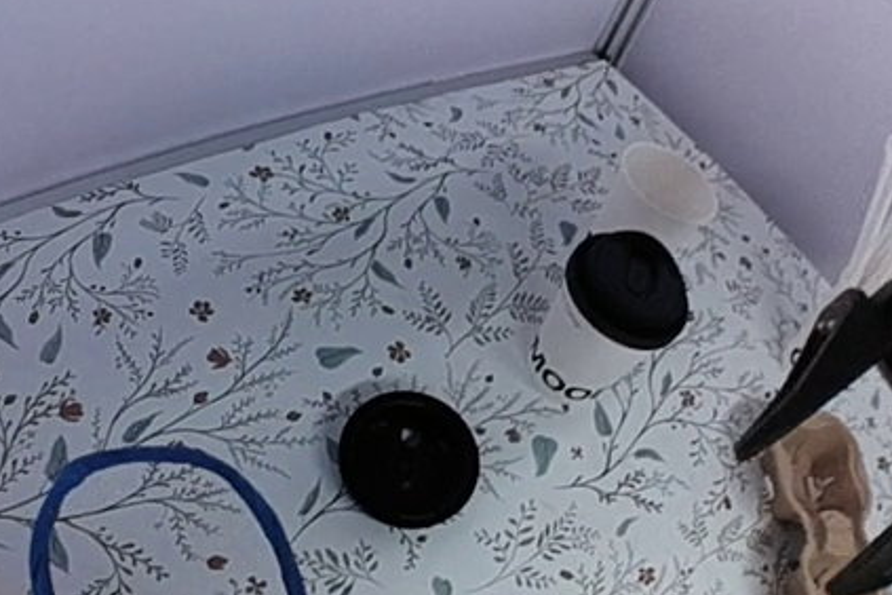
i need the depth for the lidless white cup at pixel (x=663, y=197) 56.6cm
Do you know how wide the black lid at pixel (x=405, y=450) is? 8.7cm
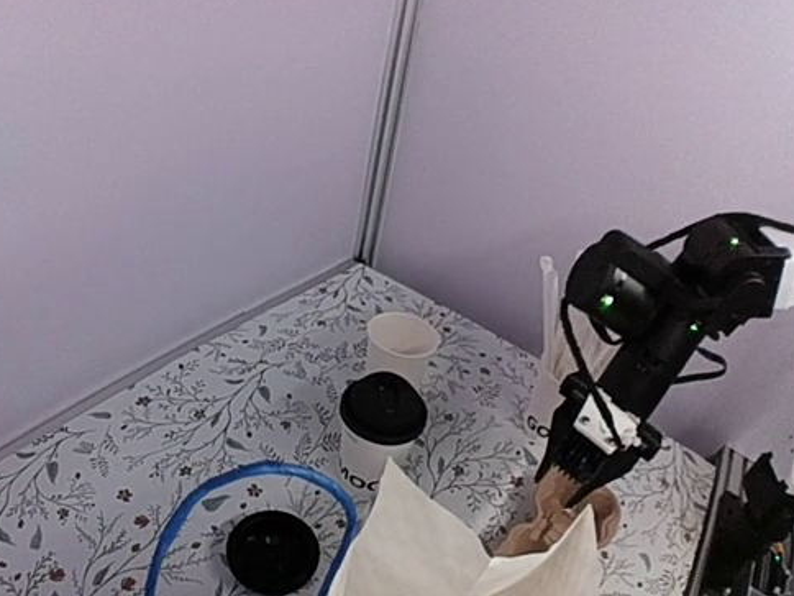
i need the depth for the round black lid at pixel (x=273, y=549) 53.4cm
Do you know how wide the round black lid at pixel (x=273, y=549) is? 8.8cm
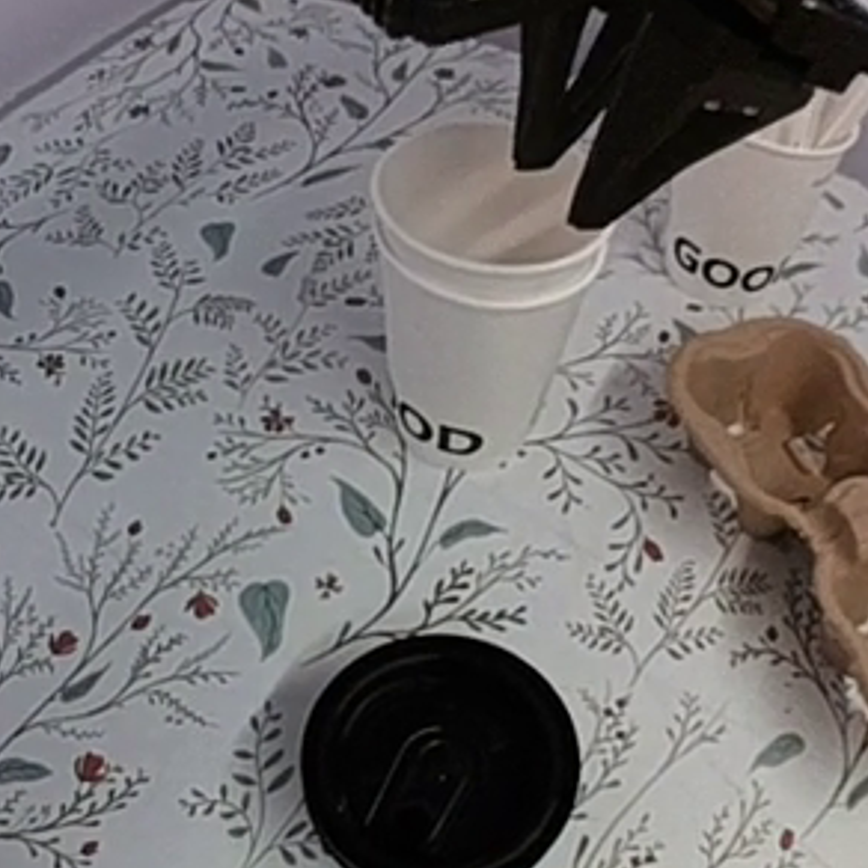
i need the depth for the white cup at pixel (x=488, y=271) 32.3cm
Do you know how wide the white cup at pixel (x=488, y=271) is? 7.4cm
